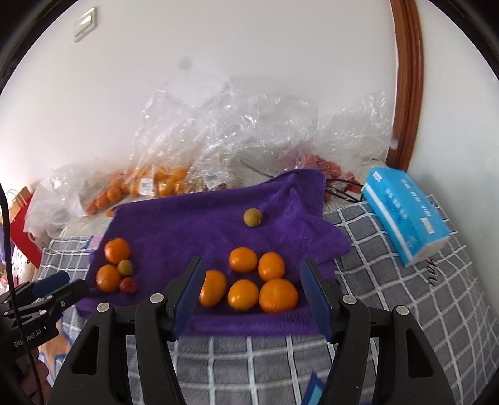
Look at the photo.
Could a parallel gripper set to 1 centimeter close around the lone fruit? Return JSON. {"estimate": false}
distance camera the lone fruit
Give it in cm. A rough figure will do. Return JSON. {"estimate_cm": 28}
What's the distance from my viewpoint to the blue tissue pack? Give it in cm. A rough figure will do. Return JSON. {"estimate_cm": 19}
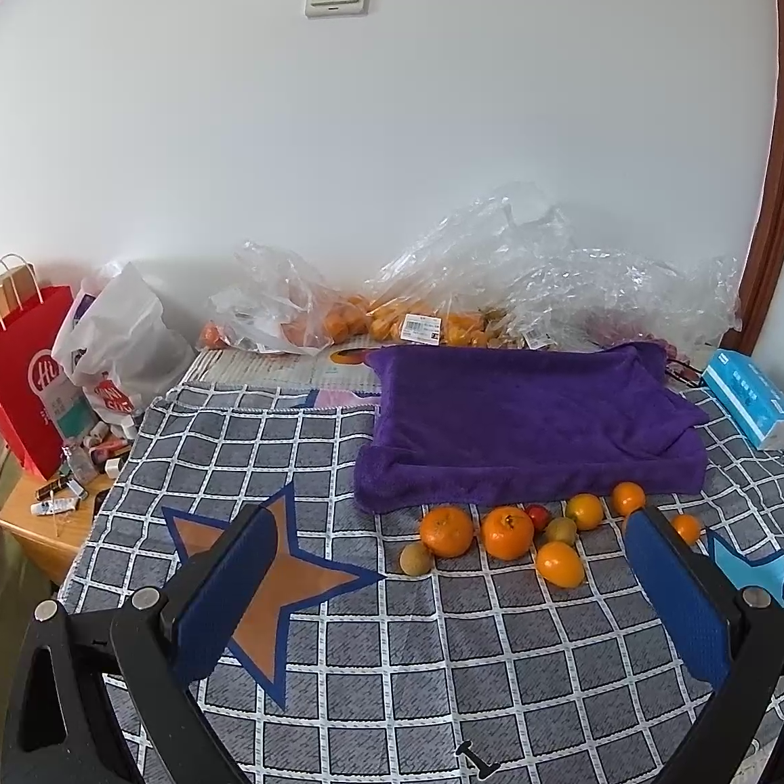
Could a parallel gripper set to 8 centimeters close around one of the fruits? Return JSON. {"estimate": true}
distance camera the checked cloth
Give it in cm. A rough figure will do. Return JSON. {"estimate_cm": 23}
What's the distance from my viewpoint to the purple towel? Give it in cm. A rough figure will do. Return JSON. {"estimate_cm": 46}
